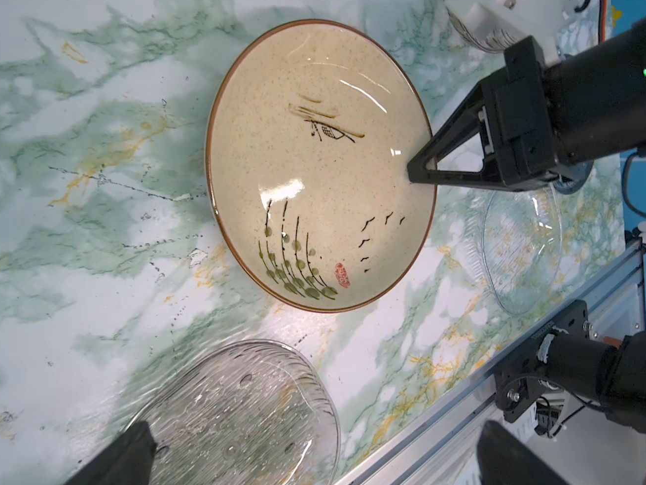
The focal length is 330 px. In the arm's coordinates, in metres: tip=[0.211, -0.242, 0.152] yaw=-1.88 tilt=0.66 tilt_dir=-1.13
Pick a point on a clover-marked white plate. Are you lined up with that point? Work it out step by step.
Clover-marked white plate: at (317, 126)
Going straight down, the gripper lands at: (202, 326)
Gap right in the image ≈ 0.078 m
Gap up in the image ≈ 0.127 m
Image right, in the arm's axes = (cos(yaw), sin(yaw)) = (cos(-1.88), sin(-1.88)) = (-0.304, -0.953)
Image up, in the arm's axes = (-sin(yaw), cos(yaw)) = (0.953, -0.304)
Move = gap right × image right + gap up × image up = 0.078 × (-0.304, -0.953) + 0.127 × (0.953, -0.304) = (0.097, -0.113) m
New position = tip + move = (0.211, -0.242) + (0.097, -0.113) = (0.308, -0.355) m
Distance to move = √(0.097² + (-0.113)²) = 0.149 m
Lined up (within 0.02 m)? 0.149 ≥ 0.02, so no
